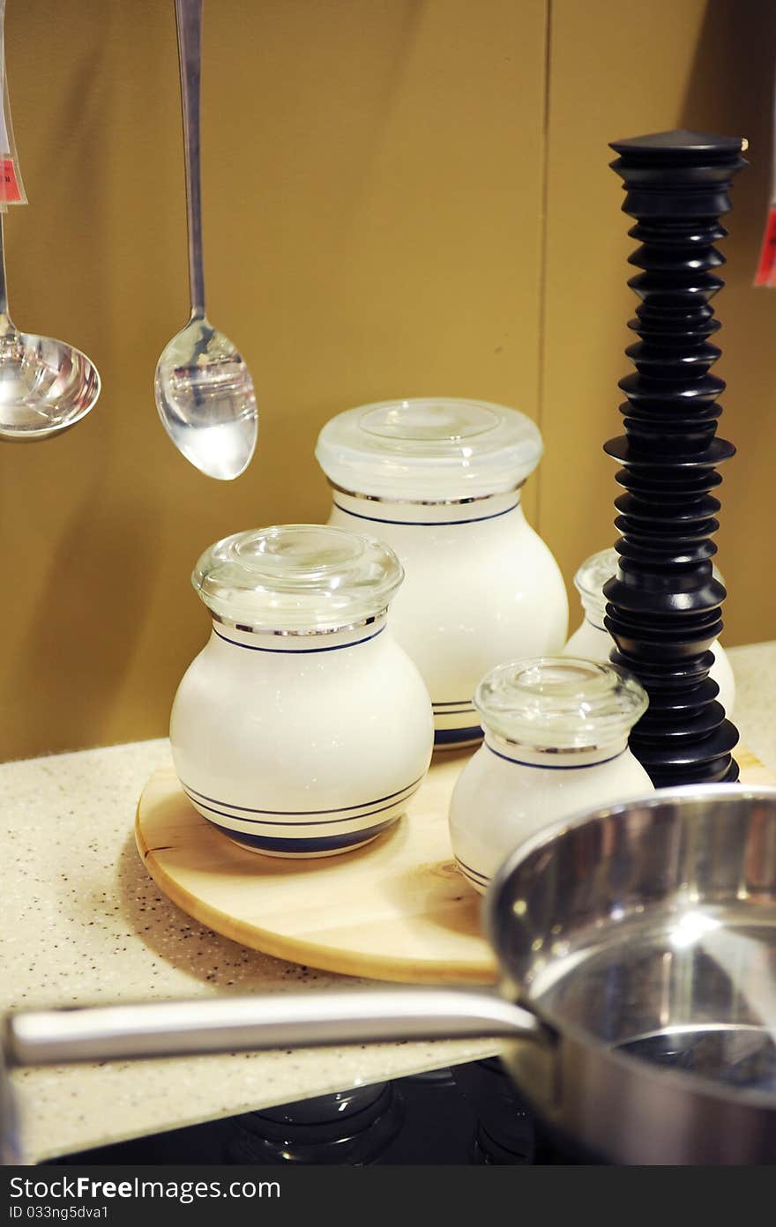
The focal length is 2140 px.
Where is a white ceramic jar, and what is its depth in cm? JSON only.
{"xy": [451, 539], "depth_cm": 113.4}
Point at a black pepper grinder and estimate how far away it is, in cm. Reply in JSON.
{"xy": [673, 454], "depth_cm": 103.8}
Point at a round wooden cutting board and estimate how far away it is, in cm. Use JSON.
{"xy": [329, 894], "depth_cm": 103.4}
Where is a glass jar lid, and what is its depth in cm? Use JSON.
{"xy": [429, 450], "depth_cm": 113.0}
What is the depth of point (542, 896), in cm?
87.6
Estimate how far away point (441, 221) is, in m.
1.200
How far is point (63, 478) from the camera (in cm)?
117.1
